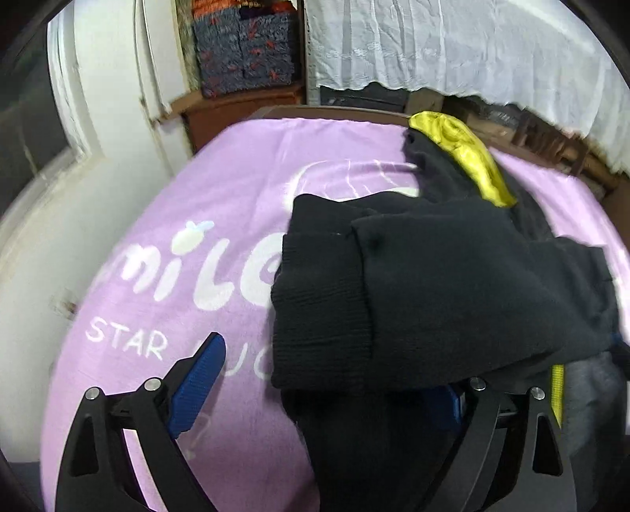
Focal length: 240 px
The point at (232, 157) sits 28.2 centimeters from the camera.
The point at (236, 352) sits 13.6 centimeters from the camera.
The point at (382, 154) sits 28.0 centimeters from the camera.
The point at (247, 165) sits 26.7 centimeters from the camera.
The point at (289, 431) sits 10.9 centimeters from the camera.
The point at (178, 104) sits 82.7 centimeters from the camera.
